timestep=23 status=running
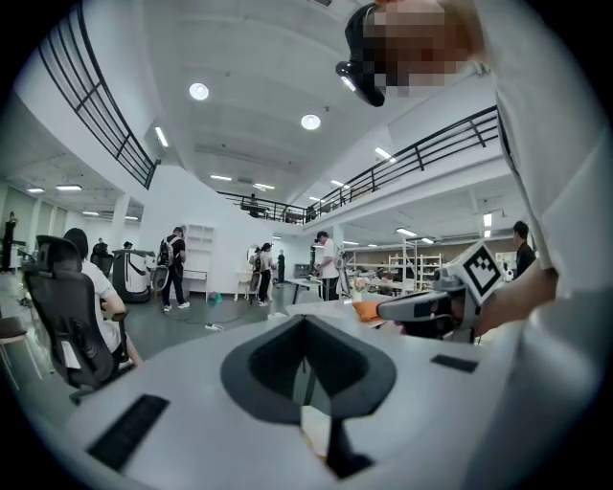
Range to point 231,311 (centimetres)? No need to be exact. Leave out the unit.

267

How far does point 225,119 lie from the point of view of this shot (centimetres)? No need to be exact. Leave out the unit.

395

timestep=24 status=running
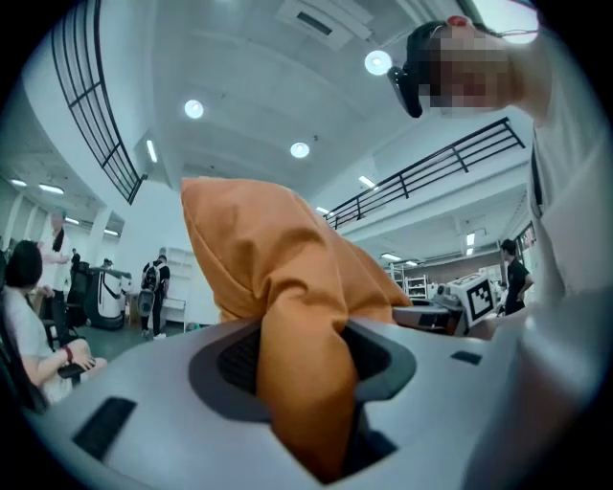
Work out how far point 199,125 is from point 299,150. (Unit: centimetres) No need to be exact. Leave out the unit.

380

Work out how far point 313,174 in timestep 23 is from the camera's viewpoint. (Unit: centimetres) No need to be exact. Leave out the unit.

670

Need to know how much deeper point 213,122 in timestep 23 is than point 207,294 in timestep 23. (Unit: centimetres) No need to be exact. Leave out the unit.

83

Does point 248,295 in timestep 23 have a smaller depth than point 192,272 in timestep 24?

no

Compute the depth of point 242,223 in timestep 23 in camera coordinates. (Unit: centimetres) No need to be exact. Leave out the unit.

412

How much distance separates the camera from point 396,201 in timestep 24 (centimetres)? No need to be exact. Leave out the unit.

290

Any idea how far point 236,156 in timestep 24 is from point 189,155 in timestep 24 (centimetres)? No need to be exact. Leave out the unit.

218

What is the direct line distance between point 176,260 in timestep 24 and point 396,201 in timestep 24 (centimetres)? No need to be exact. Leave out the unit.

546

